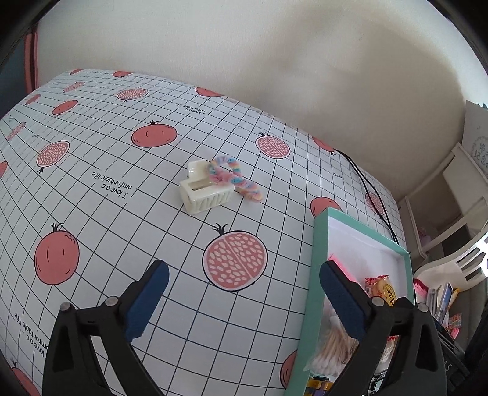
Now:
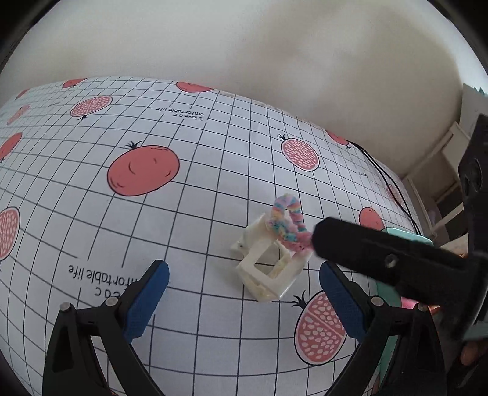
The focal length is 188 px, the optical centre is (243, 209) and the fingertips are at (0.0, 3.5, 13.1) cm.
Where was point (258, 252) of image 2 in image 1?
[193, 179]
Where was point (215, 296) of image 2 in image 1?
[164, 203]
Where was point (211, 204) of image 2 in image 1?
[185, 159]
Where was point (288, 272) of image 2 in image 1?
[204, 190]
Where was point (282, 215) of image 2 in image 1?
[216, 163]
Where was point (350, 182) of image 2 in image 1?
[317, 176]
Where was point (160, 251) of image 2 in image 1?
[145, 174]
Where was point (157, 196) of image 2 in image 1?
[156, 149]
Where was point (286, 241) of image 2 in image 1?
[210, 174]
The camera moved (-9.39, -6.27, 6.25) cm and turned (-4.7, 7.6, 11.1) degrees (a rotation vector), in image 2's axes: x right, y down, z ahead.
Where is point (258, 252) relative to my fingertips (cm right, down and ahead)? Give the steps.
In image 1: (193, 179)
Lens distortion: small
Without the rotation = (193, 179) rotated by (4.7, -7.6, -11.1) degrees = (157, 175)
Parallax in x = 157 - 258 = -101 px
Pixels from centre = 157 - 243 = -86 px
Depth = (focal length * move right - pixels from centre * move ahead) / parallax = (188 * (-9.39) - (-86) * 6.25) / (-101) = (-1765.32 - (-537.5)) / (-101) = -1227.82 / (-101) = 12.2 cm
Right of the camera = (x - centre x) * depth / focal length = (258 - 243) * 12.2 / 188 = 1.0 cm
Down from the camera = (y - centre y) * depth / focal length = (252 - 209) * 12.2 / 188 = 2.8 cm
From the fingertips = (right, down, depth) - fingertips = (1.0, 2.8, 12.2) - (0.0, 3.5, 13.1) = (1.0, -0.7, -0.9) cm
Would closing now pinch that exact spot? yes
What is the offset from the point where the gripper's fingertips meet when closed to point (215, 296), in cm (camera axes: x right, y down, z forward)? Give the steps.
In image 1: (164, 203)
Lens distortion: too large to triangulate
Depth ~ 11.8 cm
Right of the camera ~ -1.9 cm
Down from the camera ~ 5.9 cm
From the fingertips = (right, down, depth) - fingertips = (-1.9, 5.9, 11.8) - (0.0, 3.5, 13.1) = (-1.9, 2.4, -1.3) cm
Would closing now pinch that exact spot? no
